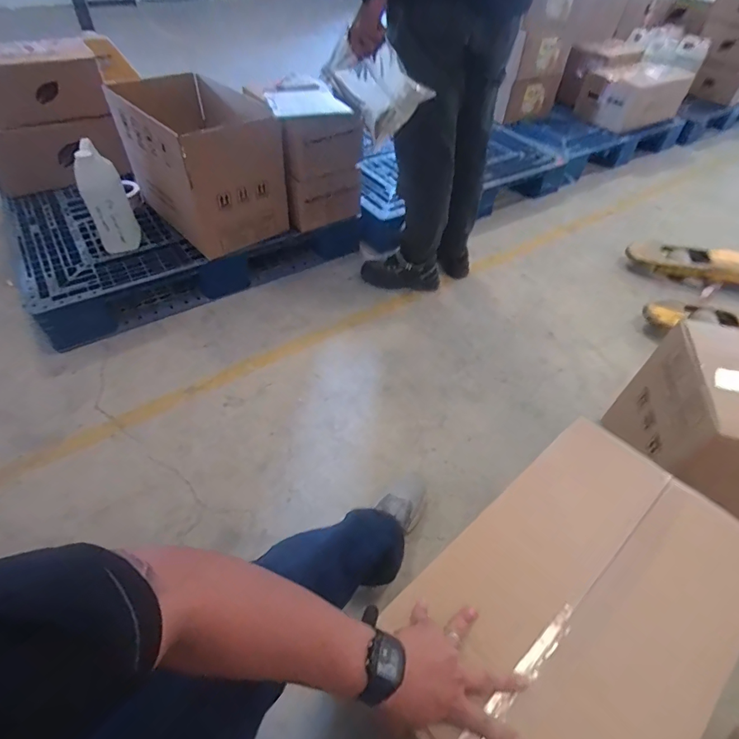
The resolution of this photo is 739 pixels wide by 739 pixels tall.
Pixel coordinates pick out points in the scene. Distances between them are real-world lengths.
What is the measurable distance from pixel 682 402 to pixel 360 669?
32.55 inches

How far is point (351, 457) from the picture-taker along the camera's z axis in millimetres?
1093

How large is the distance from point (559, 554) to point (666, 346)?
2.099 feet

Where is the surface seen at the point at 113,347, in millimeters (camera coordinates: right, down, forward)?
(-781, -66, 1292)

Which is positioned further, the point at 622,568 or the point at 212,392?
the point at 212,392

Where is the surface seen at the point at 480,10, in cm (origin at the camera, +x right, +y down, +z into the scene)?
(24.7, -80.0, 94.5)

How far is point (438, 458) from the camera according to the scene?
1.100 meters

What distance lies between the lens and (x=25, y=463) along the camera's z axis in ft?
3.145

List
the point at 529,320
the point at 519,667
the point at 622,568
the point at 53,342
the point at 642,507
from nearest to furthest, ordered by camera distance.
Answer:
the point at 519,667
the point at 622,568
the point at 642,507
the point at 53,342
the point at 529,320

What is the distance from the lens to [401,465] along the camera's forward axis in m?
1.082

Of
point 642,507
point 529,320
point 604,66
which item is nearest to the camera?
point 642,507

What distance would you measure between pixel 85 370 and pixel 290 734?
104.7cm

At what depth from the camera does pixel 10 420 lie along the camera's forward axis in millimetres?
1078

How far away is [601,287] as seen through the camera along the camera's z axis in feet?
5.316

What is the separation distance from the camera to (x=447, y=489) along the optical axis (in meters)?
1.043

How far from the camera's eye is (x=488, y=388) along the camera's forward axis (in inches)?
50.50

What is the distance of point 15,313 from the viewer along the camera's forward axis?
1.404 meters

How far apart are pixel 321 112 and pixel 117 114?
58.1 centimetres

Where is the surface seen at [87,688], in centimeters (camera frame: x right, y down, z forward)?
(-16.4, 18.6, 24.6)

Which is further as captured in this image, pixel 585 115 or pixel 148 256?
pixel 585 115

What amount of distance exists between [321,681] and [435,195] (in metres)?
1.261

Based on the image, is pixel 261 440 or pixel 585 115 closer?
pixel 261 440

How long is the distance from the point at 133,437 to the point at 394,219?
45.57 inches
